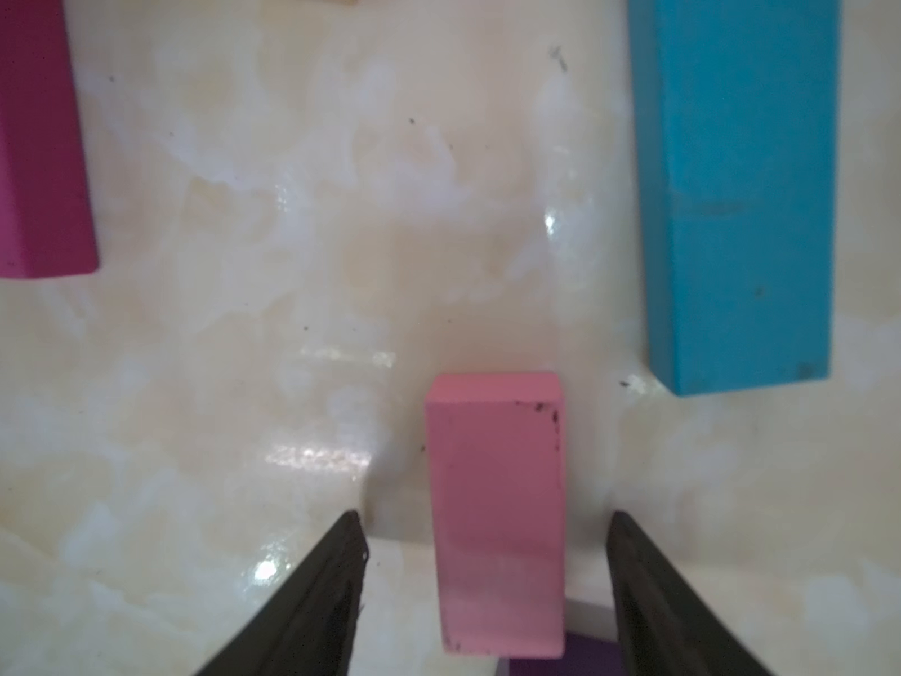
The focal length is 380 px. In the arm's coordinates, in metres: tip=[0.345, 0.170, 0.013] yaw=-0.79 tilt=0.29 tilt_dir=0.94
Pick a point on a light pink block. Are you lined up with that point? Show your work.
Light pink block: at (498, 514)
Where the gripper would land: (493, 543)
Gap right in the picture ≈ 0.001 m
Gap up in the picture ≈ 0.018 m
Picture right, in the arm's axes = (cos(yaw), sin(yaw)) = (cos(-0.79), sin(-0.79)) = (0.704, -0.710)
Picture up, in the arm's axes = (-sin(yaw), cos(yaw)) = (0.710, 0.704)
Move = gap right · picture right + gap up · picture up = 0.001 · (0.704, -0.710) + 0.018 · (0.710, 0.704) = (0.013, 0.012) m
Target = tip + move = (0.345, 0.170) + (0.013, 0.012) = (0.358, 0.182) m
Distance to move = √(0.013² + 0.012²) = 0.018 m
Lined up (within 0.02 m)? 0.018 < 0.02, so yes
